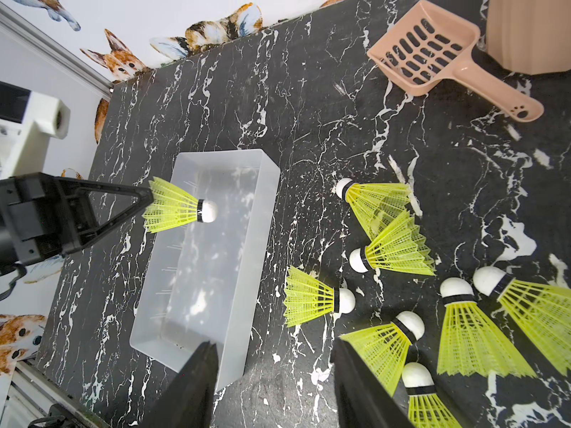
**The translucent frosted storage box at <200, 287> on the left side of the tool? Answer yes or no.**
Yes

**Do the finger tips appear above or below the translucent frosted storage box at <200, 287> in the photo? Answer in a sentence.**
The finger tips appear below the translucent frosted storage box at <200, 287> in the photo.

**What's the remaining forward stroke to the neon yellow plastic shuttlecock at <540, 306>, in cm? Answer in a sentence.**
Along the tool axis, the neon yellow plastic shuttlecock at <540, 306> sits beyond the tool tip by 7.9 centimeters.

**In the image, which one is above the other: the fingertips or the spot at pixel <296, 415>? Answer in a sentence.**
In the image, the fingertips are above the spot at pixel <296, 415>.

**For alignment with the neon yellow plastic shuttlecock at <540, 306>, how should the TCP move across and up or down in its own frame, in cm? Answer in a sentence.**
In the end effector's frame, pointing the fingers straight at the neon yellow plastic shuttlecock at <540, 306> calls for a shift of 21.0 centimeters to the right and 5.6 centimeters down.

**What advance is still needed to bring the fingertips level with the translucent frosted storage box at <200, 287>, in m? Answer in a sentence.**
Depth-wise, along the approach, the translucent frosted storage box at <200, 287> lies in front of the fingers by 0.238 meters.

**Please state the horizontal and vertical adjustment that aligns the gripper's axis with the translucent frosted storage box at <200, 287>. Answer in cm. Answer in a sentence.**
The sideways and vertical offset from the gripper's axis to the translucent frosted storage box at <200, 287> is 12.4 centimeters to the left and 18.2 centimeters down.

